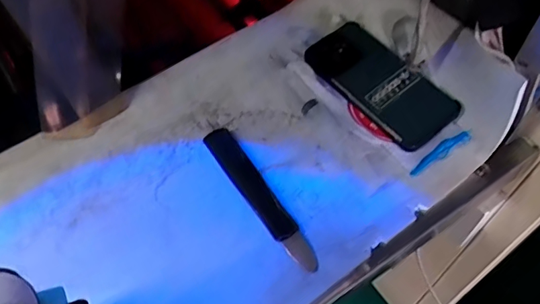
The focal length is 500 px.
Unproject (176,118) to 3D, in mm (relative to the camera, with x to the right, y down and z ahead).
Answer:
(-98, -36, 531)

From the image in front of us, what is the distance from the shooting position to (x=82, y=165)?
49.6 cm

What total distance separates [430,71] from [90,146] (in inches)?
14.60

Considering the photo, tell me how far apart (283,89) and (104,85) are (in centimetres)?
19.0

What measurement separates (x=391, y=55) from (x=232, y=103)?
182 millimetres

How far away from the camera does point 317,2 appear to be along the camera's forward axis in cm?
61.7

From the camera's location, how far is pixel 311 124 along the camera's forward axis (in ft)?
1.71

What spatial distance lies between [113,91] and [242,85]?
137 millimetres

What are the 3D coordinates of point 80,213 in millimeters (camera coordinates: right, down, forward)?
(-177, 57, 469)

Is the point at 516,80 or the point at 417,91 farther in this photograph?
the point at 417,91

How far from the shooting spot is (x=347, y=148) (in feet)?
1.63

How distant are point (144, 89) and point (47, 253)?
19.6 cm

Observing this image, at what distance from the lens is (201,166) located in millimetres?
501

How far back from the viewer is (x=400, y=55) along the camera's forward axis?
1.814 ft

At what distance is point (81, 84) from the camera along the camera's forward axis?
51.1 cm

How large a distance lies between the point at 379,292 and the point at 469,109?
66.2 centimetres

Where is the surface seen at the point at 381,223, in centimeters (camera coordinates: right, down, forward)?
(10.4, 6.7, 47.0)

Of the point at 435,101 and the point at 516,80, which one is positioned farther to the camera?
the point at 435,101

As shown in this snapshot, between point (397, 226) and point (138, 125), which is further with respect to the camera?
point (138, 125)

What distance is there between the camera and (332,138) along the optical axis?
1.668 ft

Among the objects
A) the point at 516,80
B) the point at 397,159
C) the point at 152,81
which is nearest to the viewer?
the point at 516,80

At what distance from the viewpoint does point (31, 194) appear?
47.8 cm

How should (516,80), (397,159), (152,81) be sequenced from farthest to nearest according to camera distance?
(152,81) → (397,159) → (516,80)
